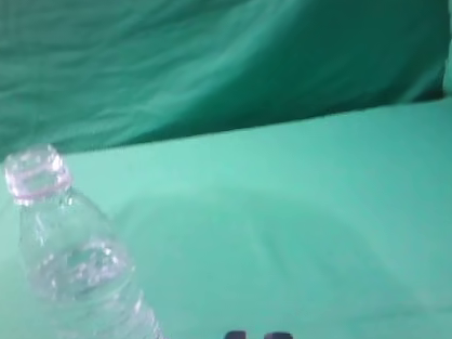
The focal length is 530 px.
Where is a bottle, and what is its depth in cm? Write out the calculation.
Location: (78, 266)
Edges: (38, 297), (127, 250)
Apparent span = √((127 − 38)² + (297 − 250)²) = 101 px
Actual span ≈ 5.5 cm
Distance from the camera = focal length × actual span ÷ apparent span = 530 × 5.5 ÷ 101 = 28.9 cm
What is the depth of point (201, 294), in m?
0.432
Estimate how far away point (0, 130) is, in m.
0.734
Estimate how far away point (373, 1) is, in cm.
63.4
